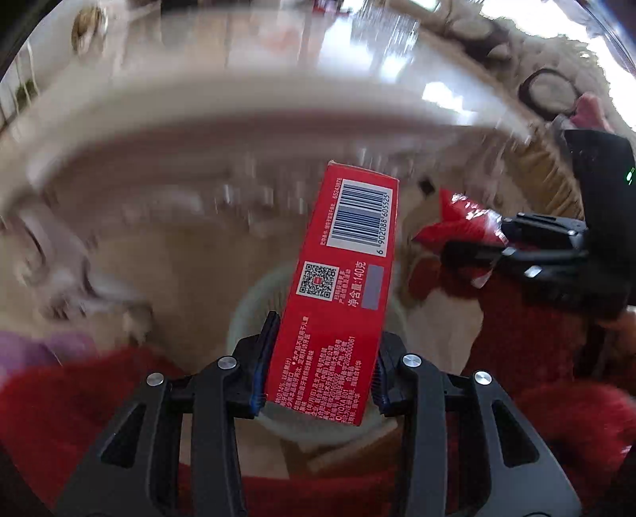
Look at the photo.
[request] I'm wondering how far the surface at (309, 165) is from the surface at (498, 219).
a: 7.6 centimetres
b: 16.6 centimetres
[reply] b: 16.6 centimetres
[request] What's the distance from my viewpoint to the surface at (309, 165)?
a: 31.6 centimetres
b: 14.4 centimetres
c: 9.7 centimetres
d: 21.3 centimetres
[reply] d: 21.3 centimetres
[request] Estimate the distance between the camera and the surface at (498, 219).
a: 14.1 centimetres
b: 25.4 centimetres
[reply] a: 14.1 centimetres
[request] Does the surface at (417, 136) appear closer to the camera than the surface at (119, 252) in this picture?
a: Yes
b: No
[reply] a: Yes
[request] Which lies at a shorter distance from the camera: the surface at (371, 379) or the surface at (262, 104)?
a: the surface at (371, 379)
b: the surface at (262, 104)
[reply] a: the surface at (371, 379)
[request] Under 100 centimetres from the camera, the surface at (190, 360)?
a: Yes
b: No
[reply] a: Yes
